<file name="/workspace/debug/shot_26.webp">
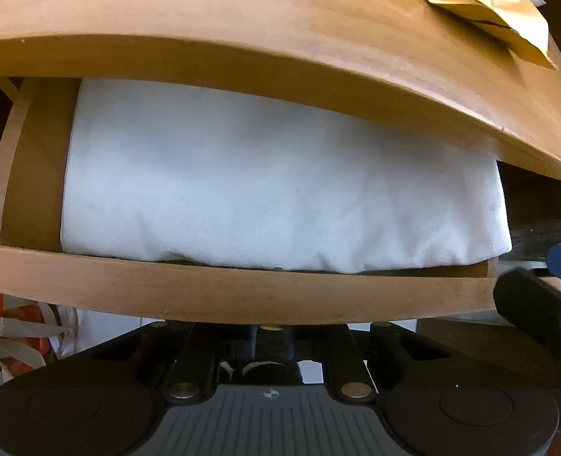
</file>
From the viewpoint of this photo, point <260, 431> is 4.8 centimeters away.
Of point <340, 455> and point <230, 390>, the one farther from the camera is point <230, 390>.
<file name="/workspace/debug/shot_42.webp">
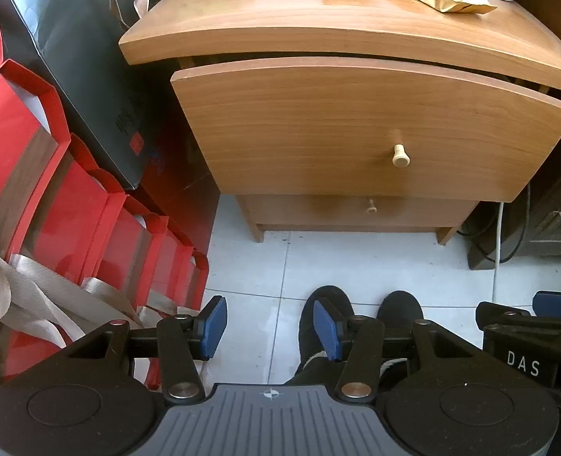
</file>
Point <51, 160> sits 18.6 centimeters from the camera.
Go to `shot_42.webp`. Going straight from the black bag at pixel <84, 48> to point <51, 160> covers 10.2 centimeters.
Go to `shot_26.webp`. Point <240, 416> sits 5.3 centimeters from the camera.
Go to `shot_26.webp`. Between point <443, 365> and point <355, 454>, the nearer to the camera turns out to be point <355, 454>.
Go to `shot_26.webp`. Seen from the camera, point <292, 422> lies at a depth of 5.1 centimeters.
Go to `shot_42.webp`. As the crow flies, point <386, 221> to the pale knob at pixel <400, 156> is 27.2 centimeters.
